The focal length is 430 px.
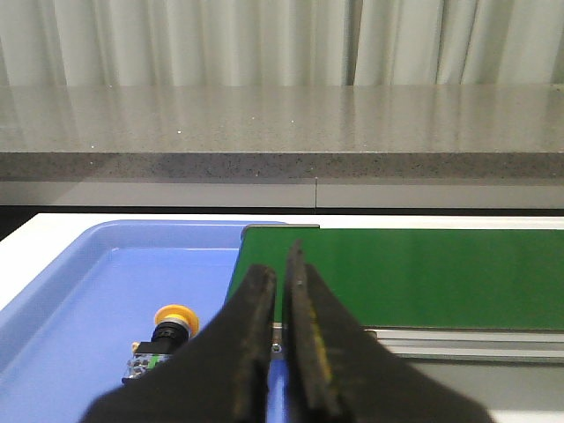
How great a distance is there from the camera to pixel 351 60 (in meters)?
1.136

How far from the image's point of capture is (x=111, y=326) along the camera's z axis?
40.2 cm

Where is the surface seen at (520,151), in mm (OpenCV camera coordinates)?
(317, -54, 582)

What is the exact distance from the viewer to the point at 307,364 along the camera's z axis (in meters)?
0.071

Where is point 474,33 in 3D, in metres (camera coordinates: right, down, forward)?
(0.470, -0.390, 1.070)

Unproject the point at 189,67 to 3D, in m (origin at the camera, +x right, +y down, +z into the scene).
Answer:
(-0.245, -0.328, 1.143)

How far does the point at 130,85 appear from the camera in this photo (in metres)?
1.171

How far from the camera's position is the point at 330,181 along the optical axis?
0.613 metres

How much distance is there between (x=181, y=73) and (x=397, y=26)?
0.566 m

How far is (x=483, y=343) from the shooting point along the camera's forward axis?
300 millimetres

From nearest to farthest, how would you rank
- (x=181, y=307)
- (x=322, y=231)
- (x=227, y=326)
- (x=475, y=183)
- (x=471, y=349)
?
1. (x=227, y=326)
2. (x=471, y=349)
3. (x=181, y=307)
4. (x=322, y=231)
5. (x=475, y=183)

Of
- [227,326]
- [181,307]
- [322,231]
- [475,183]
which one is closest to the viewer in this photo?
[227,326]

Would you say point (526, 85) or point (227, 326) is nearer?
point (227, 326)

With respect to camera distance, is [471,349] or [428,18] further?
[428,18]

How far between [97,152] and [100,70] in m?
0.679

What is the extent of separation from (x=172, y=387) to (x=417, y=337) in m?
0.272

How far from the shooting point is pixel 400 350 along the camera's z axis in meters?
0.303

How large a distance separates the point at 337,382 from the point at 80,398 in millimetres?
334

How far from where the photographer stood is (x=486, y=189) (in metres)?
0.605

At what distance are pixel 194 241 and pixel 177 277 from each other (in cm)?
6.5

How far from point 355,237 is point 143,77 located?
37.08 inches

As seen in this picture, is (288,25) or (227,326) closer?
(227,326)

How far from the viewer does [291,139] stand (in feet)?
2.157
